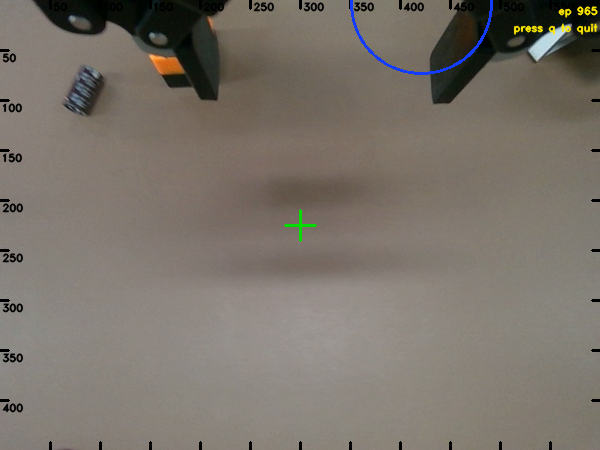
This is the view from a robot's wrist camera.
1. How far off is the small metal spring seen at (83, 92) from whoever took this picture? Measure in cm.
48.7
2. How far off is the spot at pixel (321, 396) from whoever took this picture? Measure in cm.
41.8
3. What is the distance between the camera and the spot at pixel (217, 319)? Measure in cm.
43.8
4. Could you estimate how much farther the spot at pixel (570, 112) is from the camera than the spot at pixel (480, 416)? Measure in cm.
8.6
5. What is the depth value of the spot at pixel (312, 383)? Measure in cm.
42.1
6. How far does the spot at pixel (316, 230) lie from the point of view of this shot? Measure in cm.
46.2
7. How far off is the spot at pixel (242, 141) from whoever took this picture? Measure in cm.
49.2
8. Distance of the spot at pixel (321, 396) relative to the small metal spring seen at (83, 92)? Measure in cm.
49.7
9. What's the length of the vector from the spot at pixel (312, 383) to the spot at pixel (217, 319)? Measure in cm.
13.6
